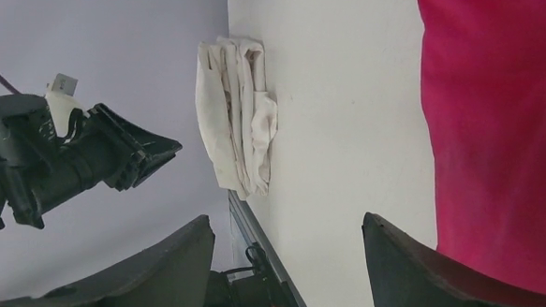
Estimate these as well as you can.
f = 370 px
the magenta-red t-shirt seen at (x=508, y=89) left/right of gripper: Right.
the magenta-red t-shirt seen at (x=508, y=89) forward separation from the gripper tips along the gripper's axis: 4 cm.
